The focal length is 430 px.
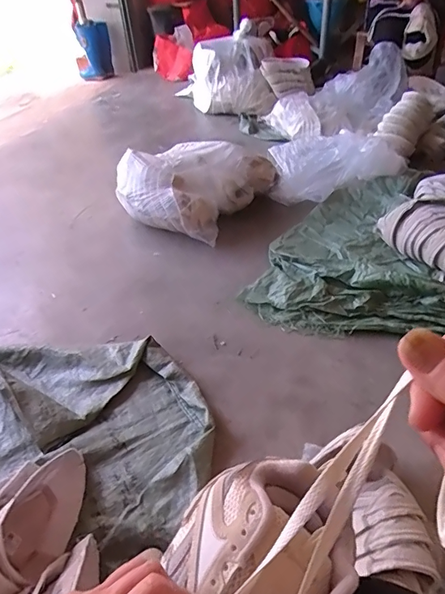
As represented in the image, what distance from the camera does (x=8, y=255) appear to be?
146.8cm

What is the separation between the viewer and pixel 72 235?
4.923ft

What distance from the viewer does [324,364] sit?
0.977 metres

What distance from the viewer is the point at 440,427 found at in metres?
0.173

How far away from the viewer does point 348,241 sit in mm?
1319

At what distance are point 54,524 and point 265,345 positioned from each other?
576 mm

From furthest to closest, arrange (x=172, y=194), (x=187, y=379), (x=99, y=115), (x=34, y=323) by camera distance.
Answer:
(x=99, y=115) > (x=172, y=194) > (x=34, y=323) > (x=187, y=379)

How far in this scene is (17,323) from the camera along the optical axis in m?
1.160

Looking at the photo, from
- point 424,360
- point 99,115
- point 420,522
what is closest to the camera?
point 424,360

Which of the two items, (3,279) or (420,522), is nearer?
(420,522)

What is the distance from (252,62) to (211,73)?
0.242 m

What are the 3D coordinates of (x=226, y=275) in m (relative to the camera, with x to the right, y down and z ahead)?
(0.013, -0.065, 1.278)

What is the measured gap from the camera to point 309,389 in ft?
3.070

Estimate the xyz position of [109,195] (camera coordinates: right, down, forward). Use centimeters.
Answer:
(-42.3, -38.1, 160.0)

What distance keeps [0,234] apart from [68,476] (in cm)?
106.7

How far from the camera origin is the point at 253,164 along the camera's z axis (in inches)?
57.22

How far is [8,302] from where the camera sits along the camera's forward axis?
1.240m

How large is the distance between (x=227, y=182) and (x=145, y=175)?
0.265 metres

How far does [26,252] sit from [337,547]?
4.642 feet

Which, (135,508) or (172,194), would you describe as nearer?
(135,508)

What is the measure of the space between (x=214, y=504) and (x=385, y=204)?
1.305 metres

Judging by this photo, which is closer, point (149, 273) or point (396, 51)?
point (149, 273)

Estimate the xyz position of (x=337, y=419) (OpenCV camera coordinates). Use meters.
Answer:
(0.234, 0.251, 0.874)
